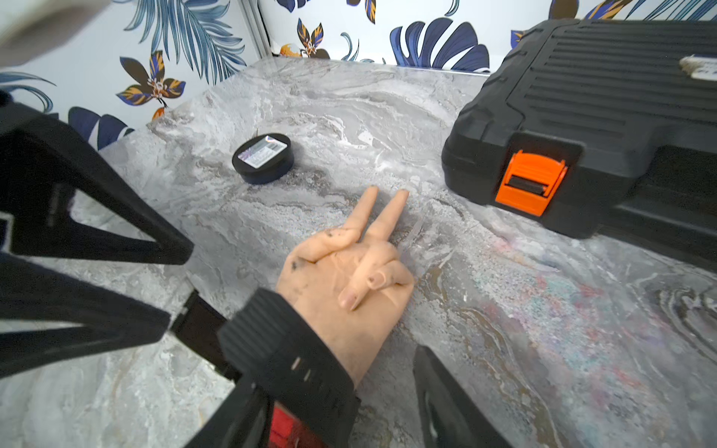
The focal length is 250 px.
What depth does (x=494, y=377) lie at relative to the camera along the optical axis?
16.2cm

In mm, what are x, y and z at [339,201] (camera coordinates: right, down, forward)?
(-9, -18, 285)

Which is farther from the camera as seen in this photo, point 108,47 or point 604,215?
point 108,47

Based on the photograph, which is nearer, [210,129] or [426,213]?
[426,213]

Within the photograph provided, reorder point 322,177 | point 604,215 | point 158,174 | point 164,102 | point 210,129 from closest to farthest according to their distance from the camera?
1. point 604,215
2. point 322,177
3. point 158,174
4. point 210,129
5. point 164,102

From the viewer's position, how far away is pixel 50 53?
0.43m

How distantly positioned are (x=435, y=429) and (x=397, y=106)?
40.1 cm

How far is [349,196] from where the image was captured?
0.947 ft

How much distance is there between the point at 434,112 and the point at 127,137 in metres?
0.57

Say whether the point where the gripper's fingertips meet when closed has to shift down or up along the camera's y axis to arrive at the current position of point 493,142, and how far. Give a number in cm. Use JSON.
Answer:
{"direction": "up", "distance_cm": 10.8}

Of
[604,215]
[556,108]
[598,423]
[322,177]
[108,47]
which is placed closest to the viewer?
[598,423]

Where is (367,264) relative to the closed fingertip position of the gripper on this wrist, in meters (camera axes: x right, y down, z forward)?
(0.013, -0.022, 0.078)

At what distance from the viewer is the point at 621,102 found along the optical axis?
202 mm

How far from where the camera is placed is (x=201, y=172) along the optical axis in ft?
1.19

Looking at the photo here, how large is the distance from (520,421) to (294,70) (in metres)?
0.65

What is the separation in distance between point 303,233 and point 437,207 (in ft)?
0.46

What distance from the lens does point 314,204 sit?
28.7cm

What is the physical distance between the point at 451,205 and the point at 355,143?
159mm

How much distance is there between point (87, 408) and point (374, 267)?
0.23 meters

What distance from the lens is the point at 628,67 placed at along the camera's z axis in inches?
9.30

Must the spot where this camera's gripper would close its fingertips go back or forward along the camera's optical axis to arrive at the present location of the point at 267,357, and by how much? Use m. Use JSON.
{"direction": "back", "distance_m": 0.025}

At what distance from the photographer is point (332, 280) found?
0.565 feet

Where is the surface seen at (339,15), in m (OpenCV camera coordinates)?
(-0.017, -0.412, 0.542)

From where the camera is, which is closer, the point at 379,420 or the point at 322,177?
the point at 379,420

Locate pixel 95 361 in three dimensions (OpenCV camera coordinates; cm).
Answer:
(-20.6, 10.9, 20.5)

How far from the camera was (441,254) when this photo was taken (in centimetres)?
22.4

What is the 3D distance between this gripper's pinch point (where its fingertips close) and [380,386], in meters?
0.09
